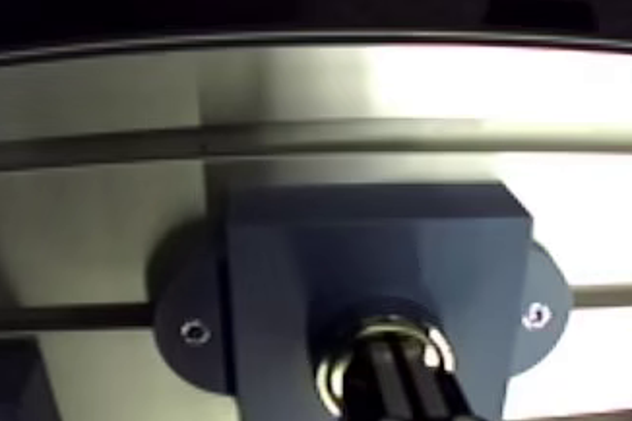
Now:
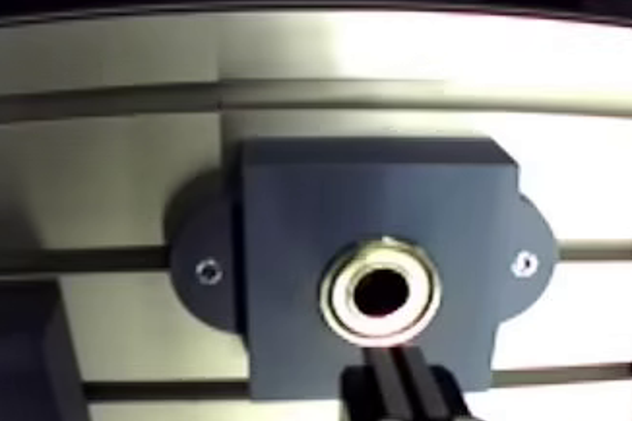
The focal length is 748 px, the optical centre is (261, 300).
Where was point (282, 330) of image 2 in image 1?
[275, 396]
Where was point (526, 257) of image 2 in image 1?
[538, 308]
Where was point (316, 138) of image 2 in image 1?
[309, 187]
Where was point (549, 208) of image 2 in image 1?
[561, 253]
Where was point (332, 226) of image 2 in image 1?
[327, 286]
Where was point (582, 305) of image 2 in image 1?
[599, 351]
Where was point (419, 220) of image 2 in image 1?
[423, 277]
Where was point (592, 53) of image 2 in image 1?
[610, 85]
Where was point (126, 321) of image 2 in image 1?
[112, 379]
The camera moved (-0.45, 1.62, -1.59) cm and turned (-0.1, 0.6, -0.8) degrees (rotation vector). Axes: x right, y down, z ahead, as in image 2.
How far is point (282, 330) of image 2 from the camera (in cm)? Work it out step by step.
Same point in image 1: (275, 396)
Lens distortion: small
Corrected for the turn = (275, 396) rotated by (0.1, -0.6, 0.8) degrees = (266, 395)
Shift in y = 395 − 330 = 65 px
Pixels from centre = 395 − 300 = 95 px
Depth = (focal length × move down − pixels from centre × move ahead) ÷ shift = (748 × 1.62 − 95 × (-1.59)) ÷ 65 = (1211.76 − (-151.05)) ÷ 65 = 1362.81 ÷ 65 = 21.0 cm
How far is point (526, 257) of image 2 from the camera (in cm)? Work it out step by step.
Same point in image 1: (538, 308)
Lens distortion: too large to triangulate
Depth ≈ 21.8 cm
